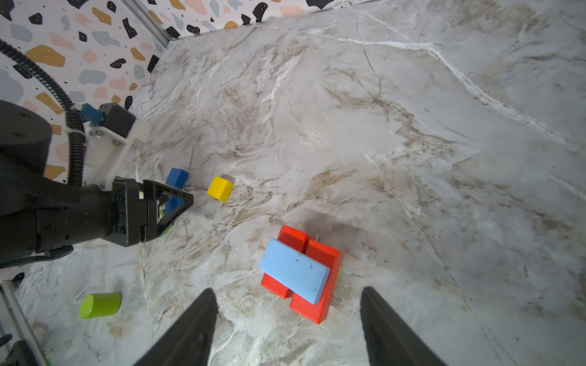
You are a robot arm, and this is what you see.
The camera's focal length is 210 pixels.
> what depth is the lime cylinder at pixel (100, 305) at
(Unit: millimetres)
299 mm.
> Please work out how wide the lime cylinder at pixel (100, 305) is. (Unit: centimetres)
Close to 3.2 cm.
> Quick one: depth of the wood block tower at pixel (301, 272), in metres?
About 0.176 m.
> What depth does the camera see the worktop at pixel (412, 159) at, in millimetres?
Close to 236 mm.
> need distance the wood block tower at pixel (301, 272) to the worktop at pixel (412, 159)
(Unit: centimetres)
It comes to 17.3 cm.
